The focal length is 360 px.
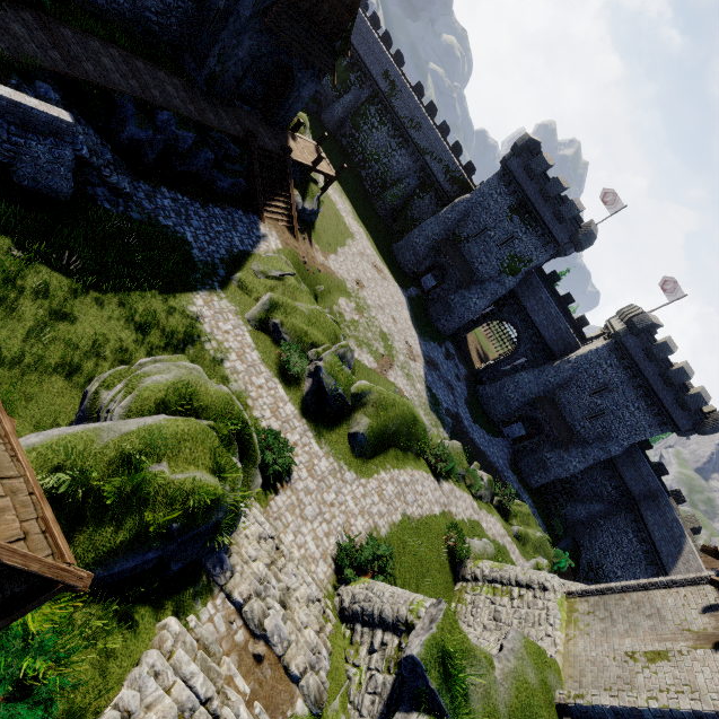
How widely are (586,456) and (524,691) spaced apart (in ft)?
105

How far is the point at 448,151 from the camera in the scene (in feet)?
132

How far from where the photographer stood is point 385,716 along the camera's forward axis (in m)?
8.83

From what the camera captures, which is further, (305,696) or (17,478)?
(305,696)

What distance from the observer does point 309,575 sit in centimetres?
1184

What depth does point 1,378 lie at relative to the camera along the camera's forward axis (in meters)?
9.43

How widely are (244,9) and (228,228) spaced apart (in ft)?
33.3

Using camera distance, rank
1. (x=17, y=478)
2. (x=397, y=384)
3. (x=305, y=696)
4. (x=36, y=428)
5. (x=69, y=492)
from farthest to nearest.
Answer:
(x=397, y=384)
(x=36, y=428)
(x=305, y=696)
(x=69, y=492)
(x=17, y=478)

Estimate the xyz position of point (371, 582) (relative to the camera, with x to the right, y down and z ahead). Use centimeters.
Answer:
(42, 755, 1222)

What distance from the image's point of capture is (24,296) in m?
10.7

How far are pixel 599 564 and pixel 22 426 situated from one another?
45256 mm

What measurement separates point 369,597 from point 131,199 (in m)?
17.9

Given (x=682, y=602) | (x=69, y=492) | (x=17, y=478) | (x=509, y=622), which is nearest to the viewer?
(x=17, y=478)

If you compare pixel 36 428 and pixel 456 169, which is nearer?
pixel 36 428

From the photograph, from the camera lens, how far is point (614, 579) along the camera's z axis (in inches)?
1330

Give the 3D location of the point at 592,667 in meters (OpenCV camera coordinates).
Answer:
(7.70, 10.20, 11.98)

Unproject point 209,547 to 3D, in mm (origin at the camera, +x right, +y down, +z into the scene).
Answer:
(-3467, 4342, 8327)

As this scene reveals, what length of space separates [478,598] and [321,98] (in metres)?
55.5

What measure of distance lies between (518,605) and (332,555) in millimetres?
8544

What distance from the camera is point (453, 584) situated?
682 inches

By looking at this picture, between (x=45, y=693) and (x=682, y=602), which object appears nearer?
(x=45, y=693)

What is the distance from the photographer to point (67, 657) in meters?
4.58

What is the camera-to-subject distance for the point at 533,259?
36.0 meters
